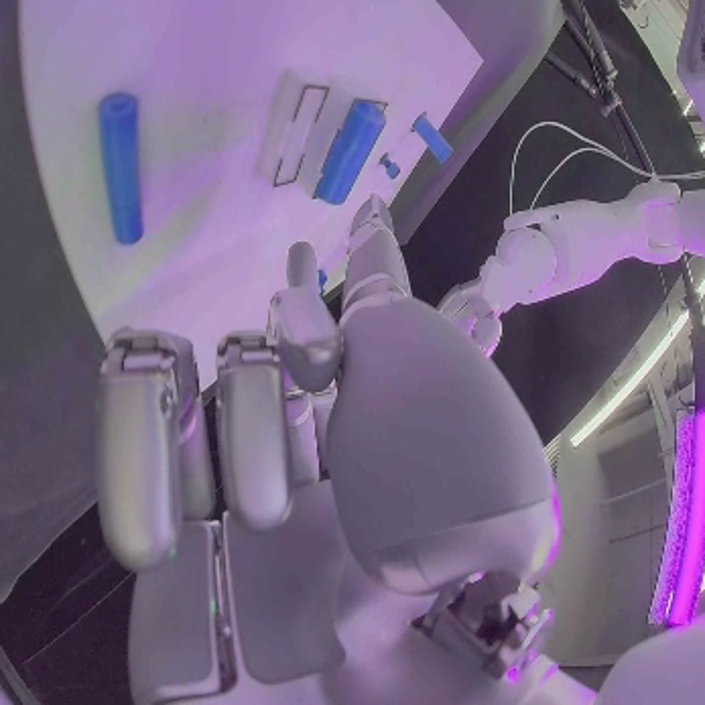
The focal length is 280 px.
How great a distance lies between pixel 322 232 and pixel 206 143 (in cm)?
18.0

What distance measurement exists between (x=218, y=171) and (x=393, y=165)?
16.5 cm

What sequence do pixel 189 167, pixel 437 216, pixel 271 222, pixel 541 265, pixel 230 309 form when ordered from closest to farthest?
pixel 189 167 < pixel 271 222 < pixel 230 309 < pixel 541 265 < pixel 437 216

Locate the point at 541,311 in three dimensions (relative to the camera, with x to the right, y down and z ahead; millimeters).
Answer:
(708, -107, 878)

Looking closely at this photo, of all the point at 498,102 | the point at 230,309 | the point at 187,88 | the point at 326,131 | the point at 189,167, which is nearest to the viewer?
the point at 187,88

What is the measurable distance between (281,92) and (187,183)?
0.058 metres

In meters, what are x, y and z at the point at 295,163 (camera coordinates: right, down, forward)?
(-0.034, -0.087, 0.141)

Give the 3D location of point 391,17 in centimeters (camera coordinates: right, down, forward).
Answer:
(2.1, -15.1, 10.7)

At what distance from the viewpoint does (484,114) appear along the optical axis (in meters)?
0.403

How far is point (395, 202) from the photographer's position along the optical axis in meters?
0.399

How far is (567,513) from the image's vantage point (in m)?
1.576

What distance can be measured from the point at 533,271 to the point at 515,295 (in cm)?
3.9

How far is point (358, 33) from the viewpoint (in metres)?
0.105

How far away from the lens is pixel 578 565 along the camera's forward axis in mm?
1445

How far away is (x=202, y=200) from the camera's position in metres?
0.124

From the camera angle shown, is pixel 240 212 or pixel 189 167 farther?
pixel 240 212

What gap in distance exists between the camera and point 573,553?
1467 millimetres

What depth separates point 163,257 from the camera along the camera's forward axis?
0.130m

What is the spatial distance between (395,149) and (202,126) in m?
0.206

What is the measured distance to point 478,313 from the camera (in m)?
0.356

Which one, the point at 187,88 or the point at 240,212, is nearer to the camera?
the point at 187,88

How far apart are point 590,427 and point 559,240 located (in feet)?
7.192

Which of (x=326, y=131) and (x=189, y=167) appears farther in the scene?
(x=326, y=131)
